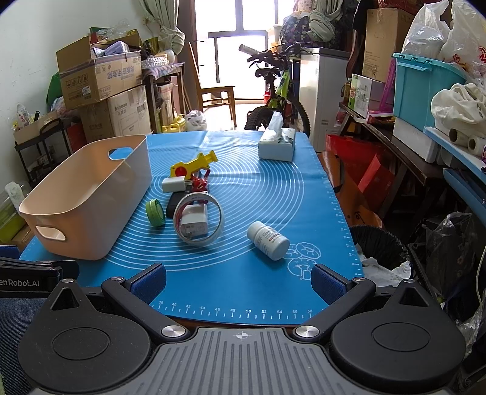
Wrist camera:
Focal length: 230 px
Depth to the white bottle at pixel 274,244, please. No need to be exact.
About 12 in.
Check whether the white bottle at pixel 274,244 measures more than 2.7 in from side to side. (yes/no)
No.
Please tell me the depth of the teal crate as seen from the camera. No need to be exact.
About 21 in.
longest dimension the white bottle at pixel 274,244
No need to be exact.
About 3 in.
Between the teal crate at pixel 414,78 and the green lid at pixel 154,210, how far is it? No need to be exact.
About 36 in.
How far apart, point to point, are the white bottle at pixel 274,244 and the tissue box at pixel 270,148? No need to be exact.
About 13 in.
